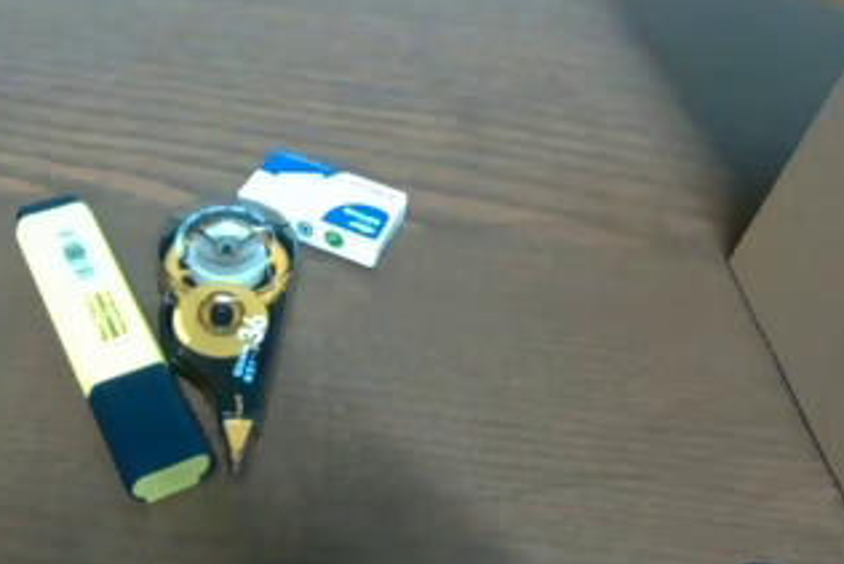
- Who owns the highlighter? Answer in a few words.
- Can't tell from the photo.
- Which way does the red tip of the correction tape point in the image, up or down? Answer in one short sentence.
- The tip isn't red but yellowish-gold, and it points down.
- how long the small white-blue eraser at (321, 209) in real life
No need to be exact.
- 5 centimeters
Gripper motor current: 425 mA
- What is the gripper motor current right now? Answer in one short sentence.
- The gripper motor current is 425 mA.
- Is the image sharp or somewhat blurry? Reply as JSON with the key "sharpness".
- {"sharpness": "somewhat blurry"}
